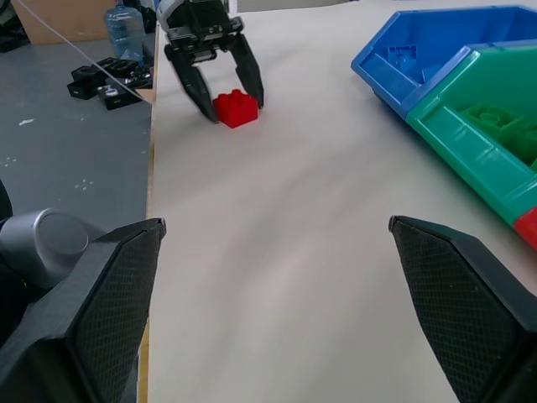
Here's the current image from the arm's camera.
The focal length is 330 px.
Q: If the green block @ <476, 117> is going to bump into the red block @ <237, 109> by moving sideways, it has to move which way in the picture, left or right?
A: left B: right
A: A: left
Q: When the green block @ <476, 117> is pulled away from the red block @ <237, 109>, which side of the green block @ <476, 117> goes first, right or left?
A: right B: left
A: A: right
